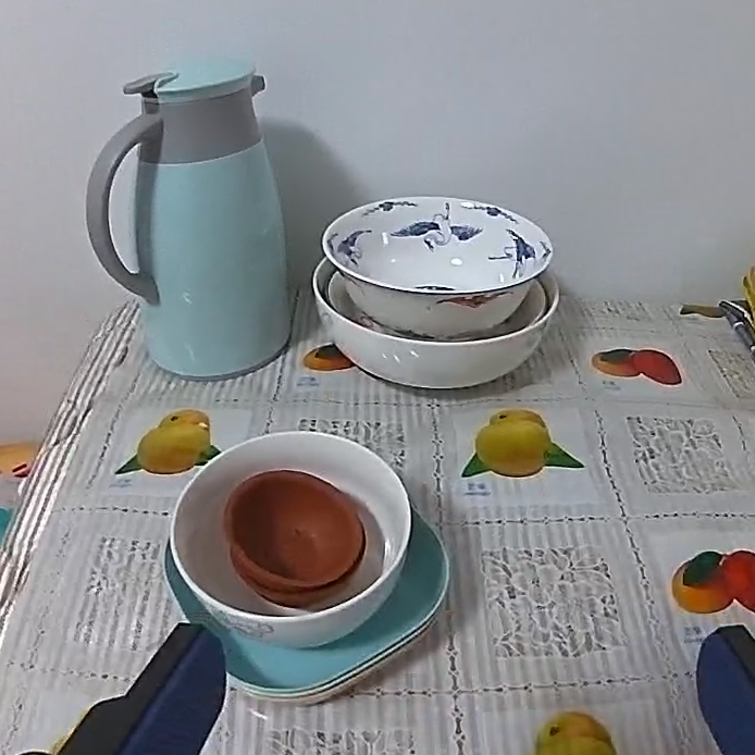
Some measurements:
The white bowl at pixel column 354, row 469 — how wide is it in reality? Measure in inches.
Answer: 4.8
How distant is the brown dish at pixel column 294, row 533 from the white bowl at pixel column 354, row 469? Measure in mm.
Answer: 48
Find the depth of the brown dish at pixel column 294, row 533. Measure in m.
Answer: 0.345
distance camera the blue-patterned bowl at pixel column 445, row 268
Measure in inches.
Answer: 23.0
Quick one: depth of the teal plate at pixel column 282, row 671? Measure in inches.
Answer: 12.2
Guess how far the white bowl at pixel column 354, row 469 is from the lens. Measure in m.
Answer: 0.361
